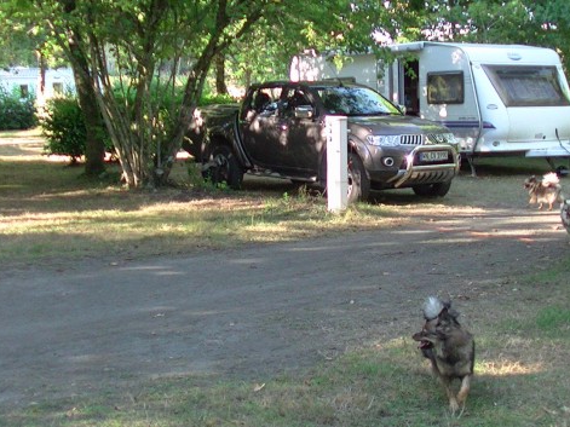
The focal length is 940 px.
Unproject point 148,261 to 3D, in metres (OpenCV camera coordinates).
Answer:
(-1.39, 0.49, 9.58)

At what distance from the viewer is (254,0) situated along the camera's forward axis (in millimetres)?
13804

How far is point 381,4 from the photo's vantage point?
1466cm

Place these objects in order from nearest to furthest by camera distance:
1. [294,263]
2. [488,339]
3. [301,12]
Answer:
[488,339], [294,263], [301,12]

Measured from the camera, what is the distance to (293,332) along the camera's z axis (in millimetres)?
6774

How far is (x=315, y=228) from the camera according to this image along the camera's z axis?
11533 mm

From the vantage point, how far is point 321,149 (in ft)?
45.8

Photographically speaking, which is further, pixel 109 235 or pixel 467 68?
pixel 467 68

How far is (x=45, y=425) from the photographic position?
489 centimetres

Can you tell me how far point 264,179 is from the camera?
58.5 feet

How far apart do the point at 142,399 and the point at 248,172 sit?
33.9 ft

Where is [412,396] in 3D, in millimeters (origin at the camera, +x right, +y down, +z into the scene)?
(728, 1047, 5347)

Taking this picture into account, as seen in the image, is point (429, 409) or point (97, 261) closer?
point (429, 409)

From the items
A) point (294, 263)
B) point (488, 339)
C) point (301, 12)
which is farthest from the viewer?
point (301, 12)

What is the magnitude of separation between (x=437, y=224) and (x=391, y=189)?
2.72m

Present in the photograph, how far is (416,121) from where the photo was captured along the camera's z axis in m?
13.9

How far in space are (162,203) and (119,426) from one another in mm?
9089

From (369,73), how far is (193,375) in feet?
50.0

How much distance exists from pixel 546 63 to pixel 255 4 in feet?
26.9

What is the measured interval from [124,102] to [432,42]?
7085 millimetres

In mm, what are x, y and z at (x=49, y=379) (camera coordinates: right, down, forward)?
(-1439, 1011, 5747)

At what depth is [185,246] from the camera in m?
10.4
